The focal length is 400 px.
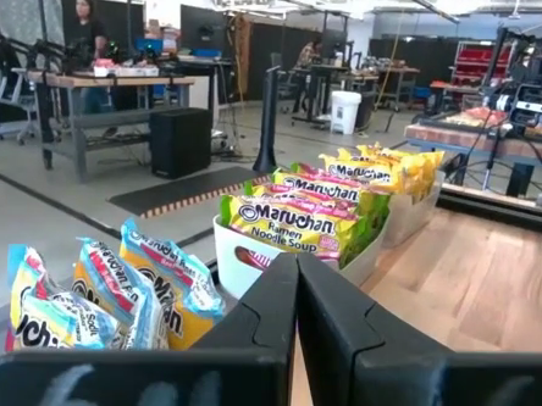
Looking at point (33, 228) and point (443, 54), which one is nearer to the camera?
point (33, 228)

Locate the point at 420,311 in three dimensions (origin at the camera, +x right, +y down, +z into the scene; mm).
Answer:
(159, 116, 422)

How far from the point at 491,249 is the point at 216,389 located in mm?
642

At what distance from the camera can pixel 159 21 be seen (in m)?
4.181

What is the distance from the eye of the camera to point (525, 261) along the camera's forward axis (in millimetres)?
553

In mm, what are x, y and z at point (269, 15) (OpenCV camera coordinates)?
(-28, -2543, 5334)

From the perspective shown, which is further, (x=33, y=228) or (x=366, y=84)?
(x=366, y=84)

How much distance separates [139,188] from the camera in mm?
3246

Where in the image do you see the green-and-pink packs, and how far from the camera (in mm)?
[297, 224], 375 mm

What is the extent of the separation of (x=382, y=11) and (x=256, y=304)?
5.842 meters

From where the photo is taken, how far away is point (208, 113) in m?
3.690

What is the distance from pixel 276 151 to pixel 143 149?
56.53 inches

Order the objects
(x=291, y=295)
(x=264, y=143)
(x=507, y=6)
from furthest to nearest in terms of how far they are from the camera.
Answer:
(x=507, y=6)
(x=264, y=143)
(x=291, y=295)

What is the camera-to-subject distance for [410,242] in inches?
23.10

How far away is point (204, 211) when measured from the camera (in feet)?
9.598

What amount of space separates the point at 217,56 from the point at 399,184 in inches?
171.11

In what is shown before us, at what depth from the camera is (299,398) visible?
0.302 m

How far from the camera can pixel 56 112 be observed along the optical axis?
3.751m
